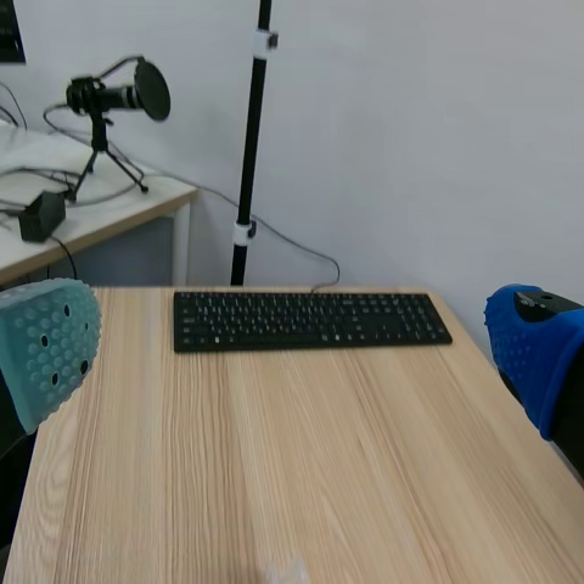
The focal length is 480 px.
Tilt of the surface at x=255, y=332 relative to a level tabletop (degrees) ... 6
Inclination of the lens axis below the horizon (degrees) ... 36
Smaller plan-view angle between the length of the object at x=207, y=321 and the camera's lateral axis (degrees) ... 10
